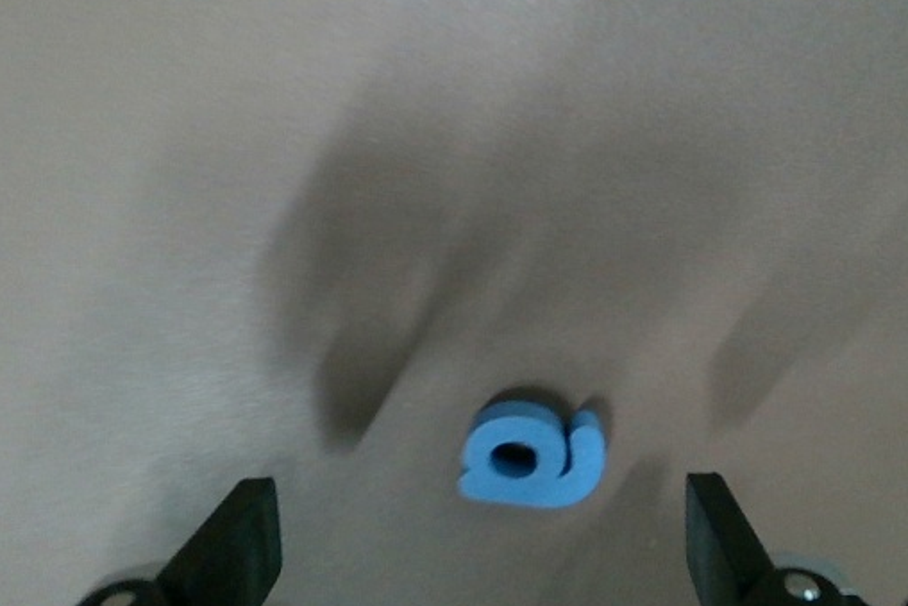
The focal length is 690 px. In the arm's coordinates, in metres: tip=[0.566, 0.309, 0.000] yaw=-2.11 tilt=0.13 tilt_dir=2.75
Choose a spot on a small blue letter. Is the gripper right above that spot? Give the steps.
Small blue letter: at (533, 451)
Where the gripper would land: (484, 485)
Gap right in the picture ≈ 0.013 m
Gap up in the picture ≈ 0.005 m
Picture right, in the arm's axes = (cos(yaw), sin(yaw)) = (cos(-2.11), sin(-2.11)) = (-0.513, -0.858)
Picture up, in the arm's axes = (-sin(yaw), cos(yaw)) = (0.858, -0.513)
Move = gap right · picture right + gap up · picture up = 0.013 · (-0.513, -0.858) + 0.005 · (0.858, -0.513) = (-0.002, -0.014) m
New position = tip + move = (0.566, 0.309) + (-0.002, -0.014) = (0.564, 0.295) m
Length of the move = √((-0.002)² + (-0.014)²) = 0.014 m
Lined up (within 0.02 m)? 0.014 < 0.02, so yes
